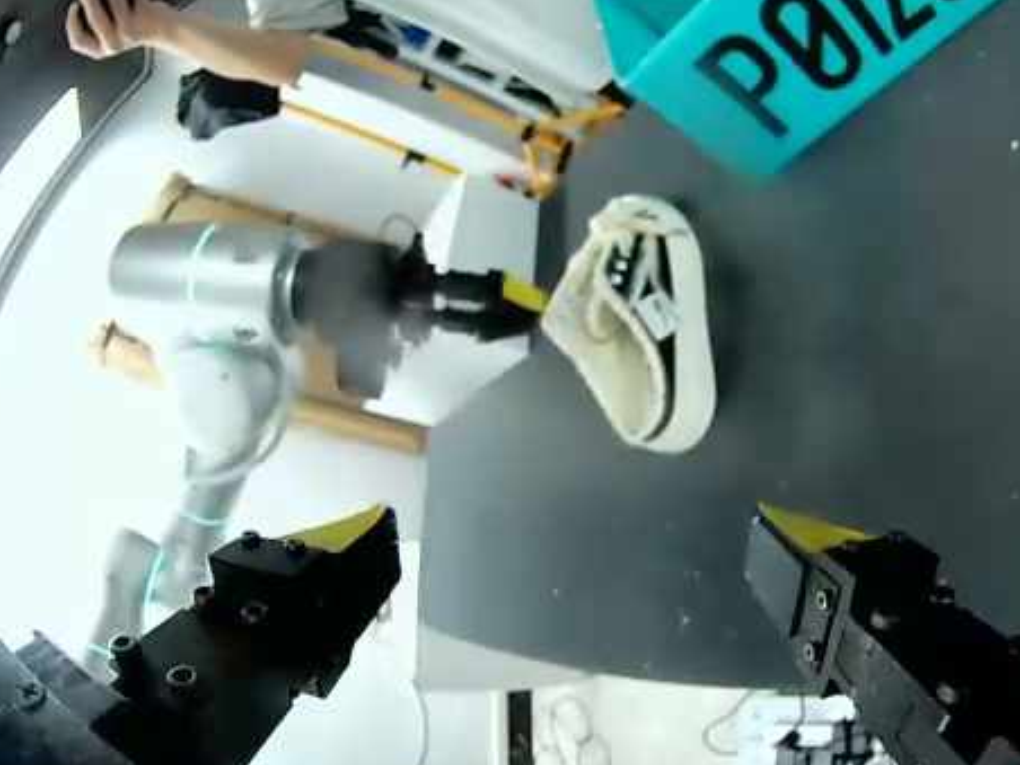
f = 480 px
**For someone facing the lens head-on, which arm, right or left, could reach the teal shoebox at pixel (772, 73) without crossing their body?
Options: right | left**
left

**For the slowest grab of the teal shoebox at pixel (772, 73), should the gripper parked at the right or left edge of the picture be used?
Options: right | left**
left

